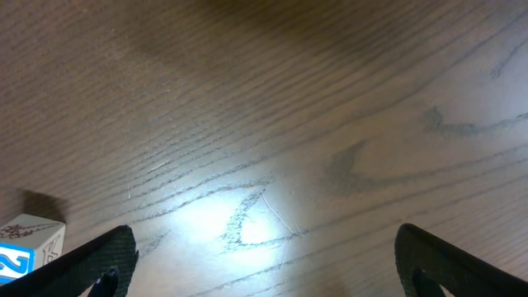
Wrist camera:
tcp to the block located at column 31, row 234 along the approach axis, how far About 5.9 centimetres along the axis.
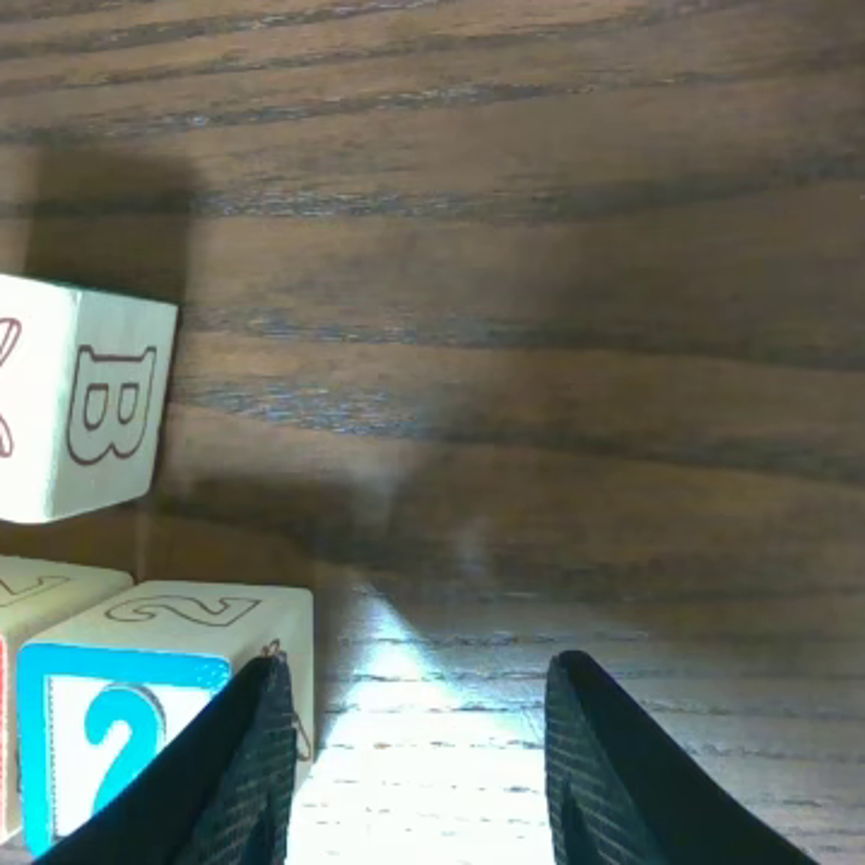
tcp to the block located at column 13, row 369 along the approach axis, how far About 1.6 centimetres along the axis.
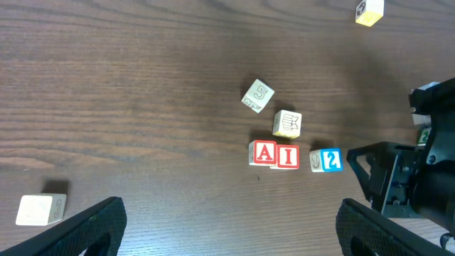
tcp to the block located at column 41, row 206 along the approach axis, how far About 11.1 centimetres along the axis.
